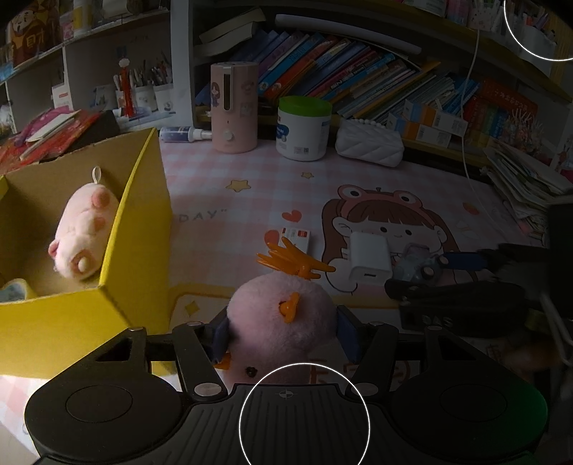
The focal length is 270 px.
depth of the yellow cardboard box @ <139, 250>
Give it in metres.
The camera is 0.161 metres from the yellow cardboard box @ <139, 250>.
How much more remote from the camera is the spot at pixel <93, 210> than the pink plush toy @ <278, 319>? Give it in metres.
0.098 metres behind.
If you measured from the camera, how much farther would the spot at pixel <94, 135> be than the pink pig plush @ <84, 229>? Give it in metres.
About 0.243 metres.
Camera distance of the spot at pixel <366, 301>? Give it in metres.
It's about 0.246 metres away.
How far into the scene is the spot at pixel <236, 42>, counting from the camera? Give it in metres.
I'd say 0.401 metres.
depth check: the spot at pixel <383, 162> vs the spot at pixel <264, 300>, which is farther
The spot at pixel <383, 162> is farther.
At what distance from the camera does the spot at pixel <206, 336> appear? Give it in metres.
Somewhere near 0.099 metres.
